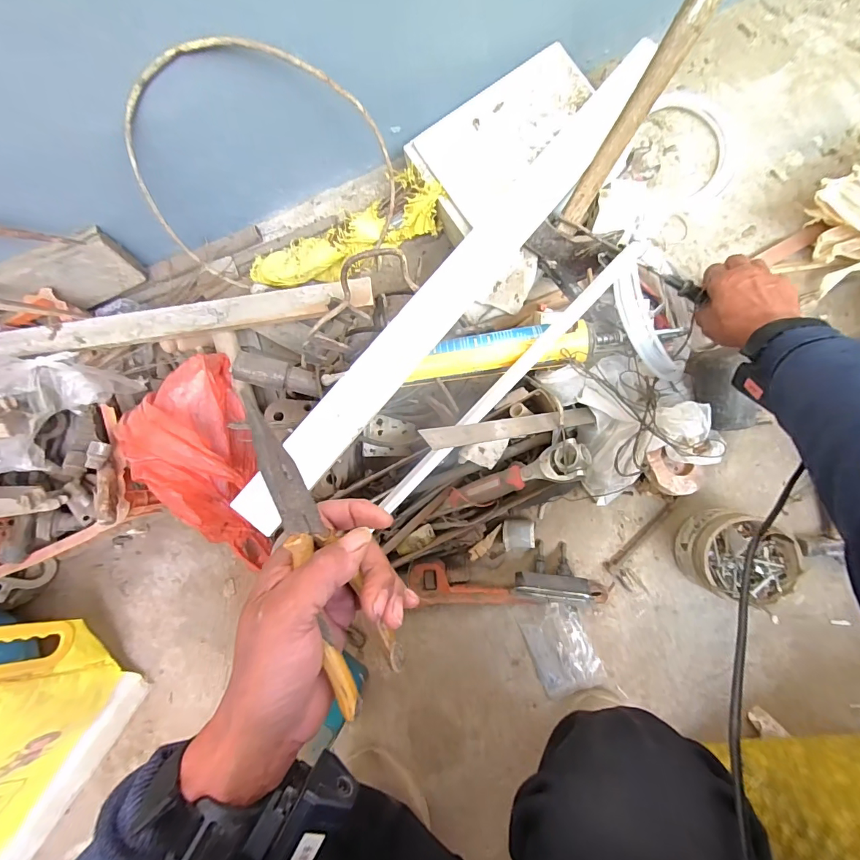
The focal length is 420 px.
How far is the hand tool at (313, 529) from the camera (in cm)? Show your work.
Edges: (244, 382), (354, 718)
True size parallel to the image plane ~ 20.8 cm
Size in the image = sqrt((354 - 244)**2 + (718 - 382)**2) = 354 px
Depth = focal length * true size / size in the image = 420 * 20.8 / 354 = 24.7 cm
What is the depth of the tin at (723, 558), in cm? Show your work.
Edges: (676, 531), (796, 586)
True size parallel to the image plane ~ 16.3 cm
Size in the image = sqrt((796 - 676)**2 + (586 - 531)**2) = 132 px
Depth = focal length * true size / size in the image = 420 * 16.3 / 132 = 51.9 cm
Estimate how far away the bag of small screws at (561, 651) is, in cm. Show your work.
Edges: (545, 603), (578, 692)
True size parallel to the image plane ~ 12.9 cm
Size in the image = sqrt((578 - 545)**2 + (692 - 603)**2) = 95 px
Depth = focal length * true size / size in the image = 420 * 12.9 / 95 = 57.0 cm
